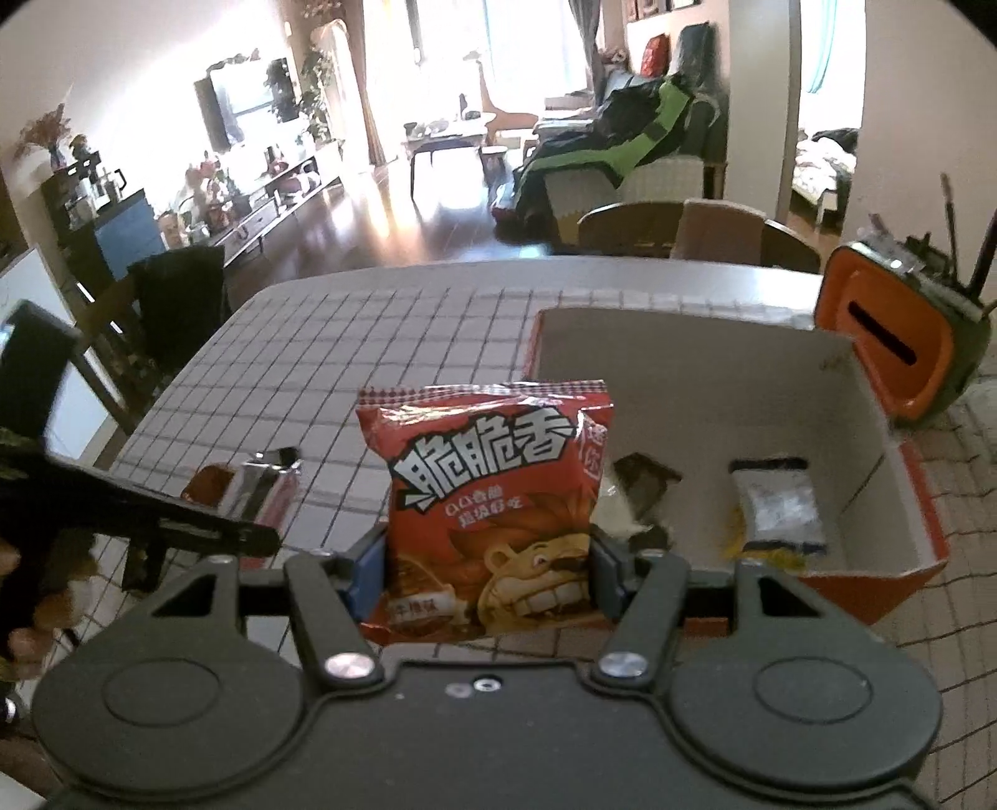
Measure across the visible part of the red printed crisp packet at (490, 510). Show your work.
Physical size ≈ 5.9 cm
Edge pixels: (389, 515), (593, 506)
Apparent size = √((593 - 389)² + (515 - 506)²) = 204 px
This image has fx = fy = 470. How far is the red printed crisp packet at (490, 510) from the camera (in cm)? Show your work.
Depth = focal length · physical size / apparent size = 470 · 5.9 / 204 = 13.6 cm
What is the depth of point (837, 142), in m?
2.253
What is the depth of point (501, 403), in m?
0.144
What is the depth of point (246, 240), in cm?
265.6
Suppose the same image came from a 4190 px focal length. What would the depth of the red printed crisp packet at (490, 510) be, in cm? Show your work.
Depth = focal length · physical size / apparent size = 4190 · 5.9 / 204 = 121.2 cm
